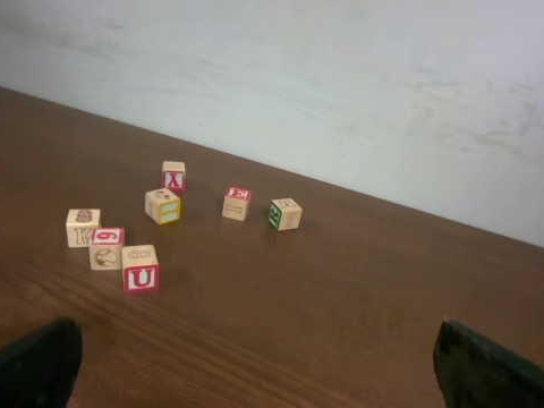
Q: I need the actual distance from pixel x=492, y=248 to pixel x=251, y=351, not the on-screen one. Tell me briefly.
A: Best guess: 417 millimetres.
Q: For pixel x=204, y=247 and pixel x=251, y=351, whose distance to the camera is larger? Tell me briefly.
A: pixel x=204, y=247
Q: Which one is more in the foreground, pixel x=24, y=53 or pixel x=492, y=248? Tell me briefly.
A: Pixel x=492, y=248, I think.
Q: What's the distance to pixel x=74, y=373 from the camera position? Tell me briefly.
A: Estimated at 91 millimetres.
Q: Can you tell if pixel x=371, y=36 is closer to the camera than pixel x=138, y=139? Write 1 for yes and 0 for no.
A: 1
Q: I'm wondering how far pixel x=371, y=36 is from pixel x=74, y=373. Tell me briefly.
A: It's about 558 millimetres.
